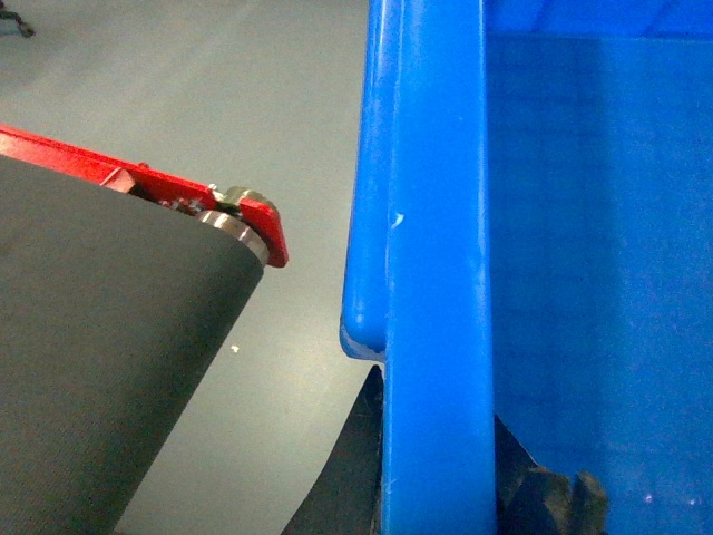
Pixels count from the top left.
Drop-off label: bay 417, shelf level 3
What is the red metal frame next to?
The red metal frame runs along the edge of the dark belt.
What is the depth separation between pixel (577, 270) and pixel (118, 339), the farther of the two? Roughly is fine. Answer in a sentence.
My estimate is 12 cm.
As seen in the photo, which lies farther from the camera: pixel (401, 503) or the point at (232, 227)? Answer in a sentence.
The point at (232, 227) is further.
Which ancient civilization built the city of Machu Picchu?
The Inca
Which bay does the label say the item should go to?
The label says it should go to bay 417.
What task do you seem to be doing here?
Possibly moving items to or from a bin
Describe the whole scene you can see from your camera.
A large blue plastic container with a thick rim fills the right side of the view, and its inside looks mostly empty. On the left is a dark belt with a red metal frame, above a plain grey floor. Dark parts that look like your gripper show at the bottom, partly hidden by the blue rim.
